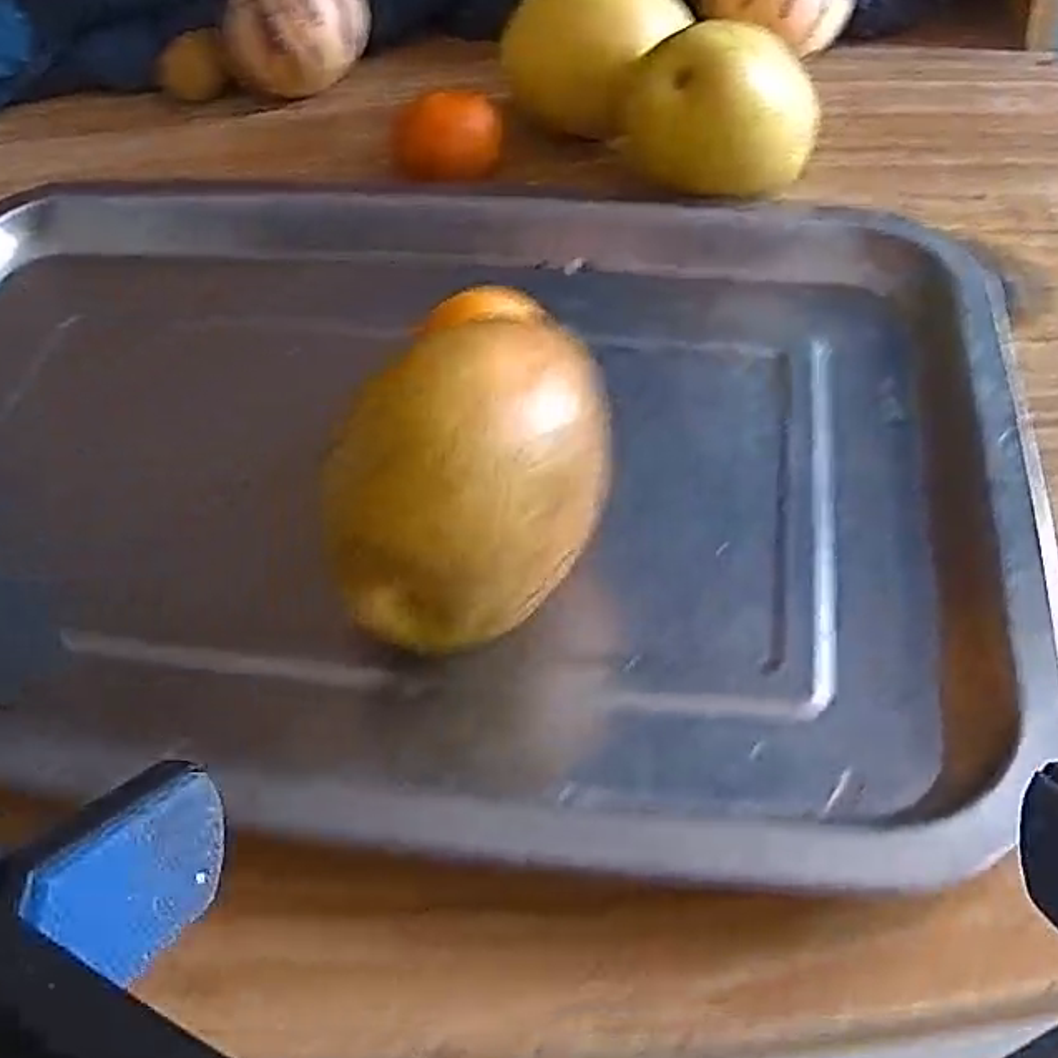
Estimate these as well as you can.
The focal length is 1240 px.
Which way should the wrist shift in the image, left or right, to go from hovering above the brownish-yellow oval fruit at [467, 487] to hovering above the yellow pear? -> Right
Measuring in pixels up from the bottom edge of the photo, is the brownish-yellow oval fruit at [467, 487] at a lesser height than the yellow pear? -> Yes
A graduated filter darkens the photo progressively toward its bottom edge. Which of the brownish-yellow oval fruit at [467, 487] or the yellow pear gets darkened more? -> The brownish-yellow oval fruit
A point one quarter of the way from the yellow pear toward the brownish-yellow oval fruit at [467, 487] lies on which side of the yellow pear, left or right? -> Left
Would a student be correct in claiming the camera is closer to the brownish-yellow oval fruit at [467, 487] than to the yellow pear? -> Yes
